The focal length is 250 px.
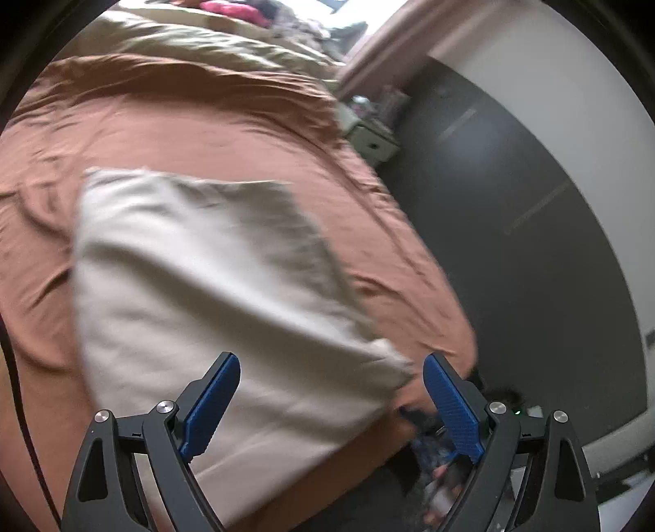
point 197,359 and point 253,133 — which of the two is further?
point 253,133

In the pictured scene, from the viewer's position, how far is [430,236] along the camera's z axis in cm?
142.7

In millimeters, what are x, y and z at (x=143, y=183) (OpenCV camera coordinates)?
(-256, -139, 256)

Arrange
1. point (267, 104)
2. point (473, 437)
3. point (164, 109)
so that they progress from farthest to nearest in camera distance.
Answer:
point (267, 104), point (164, 109), point (473, 437)

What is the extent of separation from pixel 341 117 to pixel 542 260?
4.564 feet

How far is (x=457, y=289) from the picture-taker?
1.339m

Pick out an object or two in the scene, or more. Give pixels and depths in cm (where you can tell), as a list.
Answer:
- pale beige garment (204, 295): 23.6 cm
- dark floor (511, 228): 105.6 cm
- rust-brown bed cover (196, 122): 39.9 cm
- olive duvet (192, 44)
- small nightstand (372, 138): 134.1 cm

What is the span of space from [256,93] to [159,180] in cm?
48.0

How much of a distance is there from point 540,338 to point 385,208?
1134 millimetres

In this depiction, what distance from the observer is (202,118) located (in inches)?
16.53

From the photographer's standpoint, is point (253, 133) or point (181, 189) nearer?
point (181, 189)

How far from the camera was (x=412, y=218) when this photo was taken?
4.933 ft

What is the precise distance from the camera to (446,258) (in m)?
1.369

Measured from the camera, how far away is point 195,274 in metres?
0.242

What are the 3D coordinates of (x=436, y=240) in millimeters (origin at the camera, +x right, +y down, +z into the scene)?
(646, -266, 1404)

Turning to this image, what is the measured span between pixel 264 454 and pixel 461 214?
4.806 ft

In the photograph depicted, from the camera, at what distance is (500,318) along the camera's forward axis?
3.773 feet

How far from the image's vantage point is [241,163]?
0.404 metres
